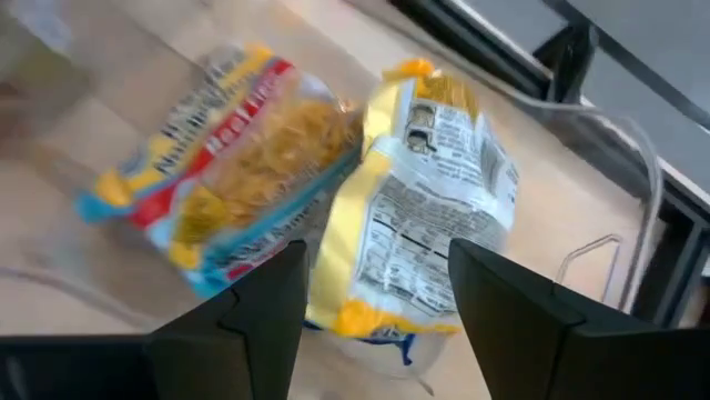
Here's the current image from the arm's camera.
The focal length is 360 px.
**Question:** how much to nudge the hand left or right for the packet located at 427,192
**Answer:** Right: 1.7 cm.

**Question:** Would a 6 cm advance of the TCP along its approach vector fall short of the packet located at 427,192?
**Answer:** No.

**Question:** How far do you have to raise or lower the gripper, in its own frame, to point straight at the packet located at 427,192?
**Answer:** Up: 1.0 cm.

